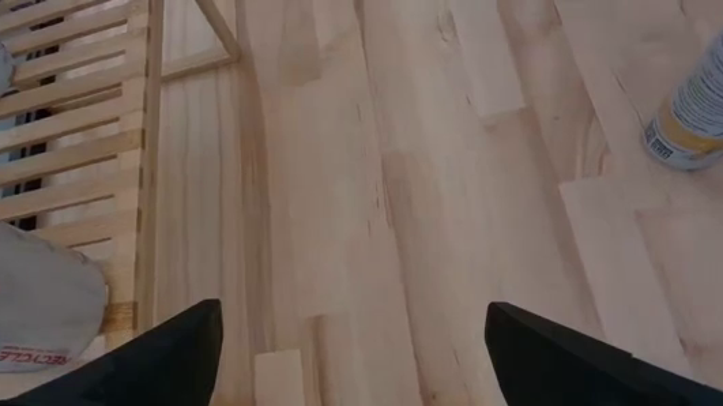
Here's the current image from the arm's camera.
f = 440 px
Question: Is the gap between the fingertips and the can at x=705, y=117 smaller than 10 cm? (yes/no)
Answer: no

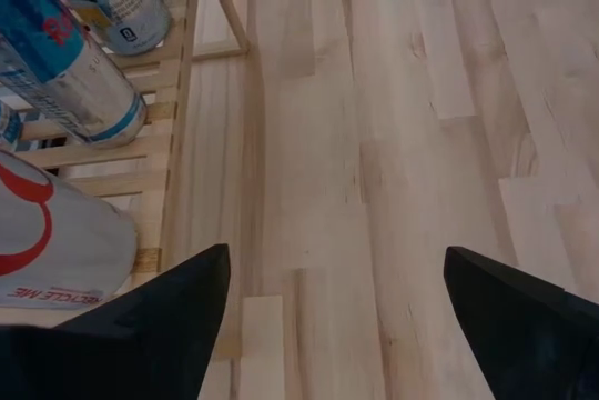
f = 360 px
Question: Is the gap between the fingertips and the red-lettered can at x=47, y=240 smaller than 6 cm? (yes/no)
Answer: no

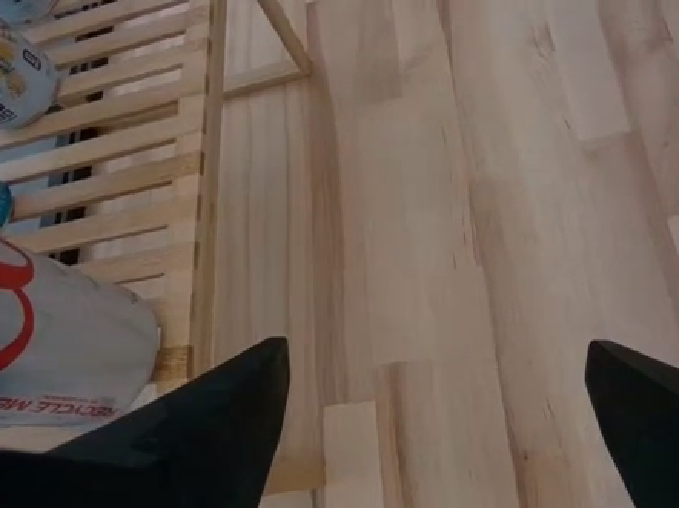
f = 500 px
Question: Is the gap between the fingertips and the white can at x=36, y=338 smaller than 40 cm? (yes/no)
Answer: yes

